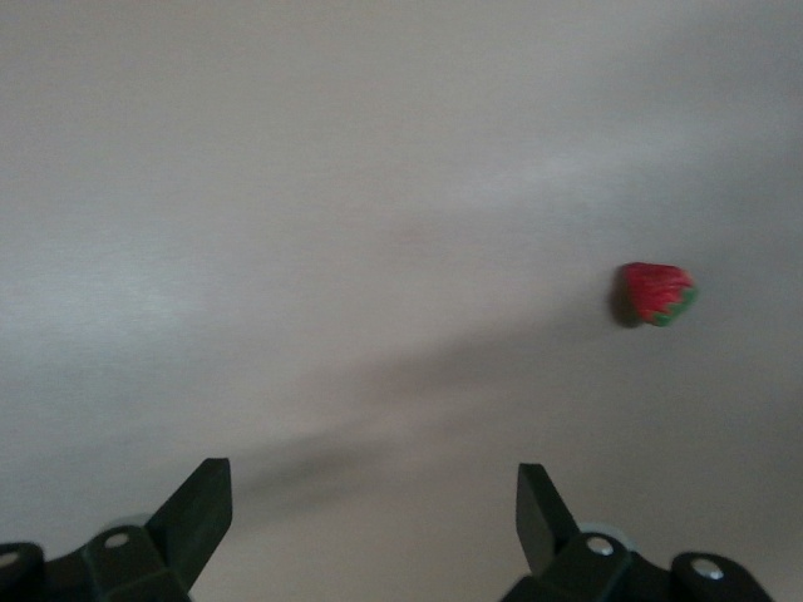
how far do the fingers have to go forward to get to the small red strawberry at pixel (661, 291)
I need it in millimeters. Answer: 94
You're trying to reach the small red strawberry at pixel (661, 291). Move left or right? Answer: right
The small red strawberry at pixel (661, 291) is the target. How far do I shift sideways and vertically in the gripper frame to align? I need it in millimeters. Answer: 144 to the right, 62 up
